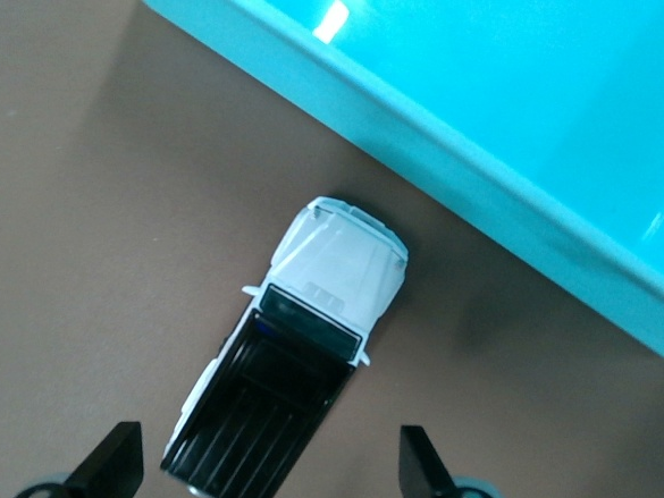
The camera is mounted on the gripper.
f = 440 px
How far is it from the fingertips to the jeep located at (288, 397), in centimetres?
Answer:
1.7 cm
